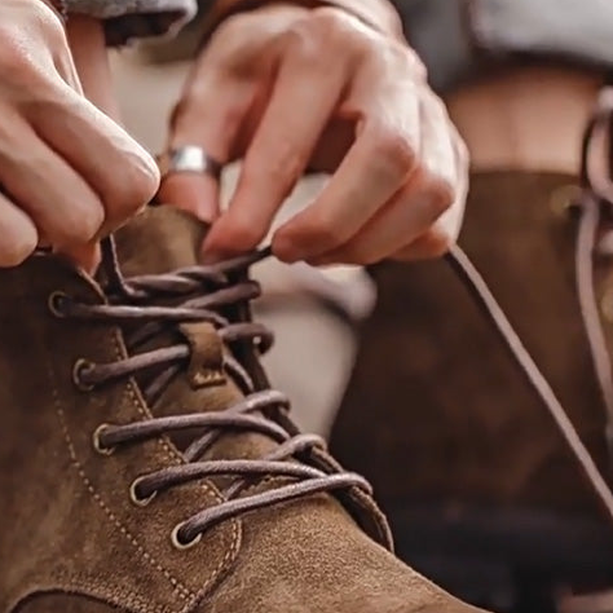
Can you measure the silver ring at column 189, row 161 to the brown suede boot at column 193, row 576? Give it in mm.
The direct distance between the silver ring at column 189, row 161 and the brown suede boot at column 193, row 576 works out to 182 mm.
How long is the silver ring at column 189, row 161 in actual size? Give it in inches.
The longest visible dimension of the silver ring at column 189, row 161 is 1 in.
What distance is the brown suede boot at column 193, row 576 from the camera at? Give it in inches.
The depth of the brown suede boot at column 193, row 576 is 27 in.
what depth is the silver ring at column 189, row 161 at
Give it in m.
The range from the camera to the silver ring at column 189, row 161 is 0.80 m.
